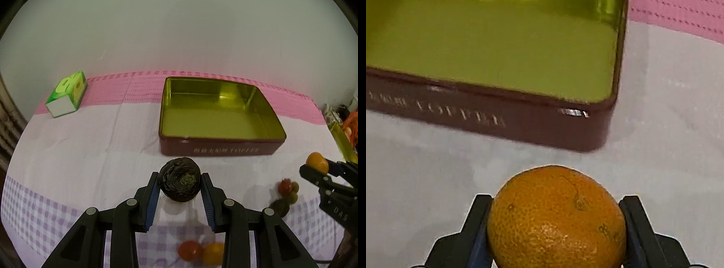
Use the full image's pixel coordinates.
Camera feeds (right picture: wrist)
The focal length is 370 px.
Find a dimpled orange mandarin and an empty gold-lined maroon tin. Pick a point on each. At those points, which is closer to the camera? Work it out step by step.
Dimpled orange mandarin: at (557, 232), depth ≈ 8.8 cm
Empty gold-lined maroon tin: at (464, 16), depth ≈ 28.7 cm
Compare the depths: 8.8 < 28.7
Closer to the camera: dimpled orange mandarin
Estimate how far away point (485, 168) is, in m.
0.216
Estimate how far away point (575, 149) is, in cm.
22.2
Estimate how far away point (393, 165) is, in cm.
21.3
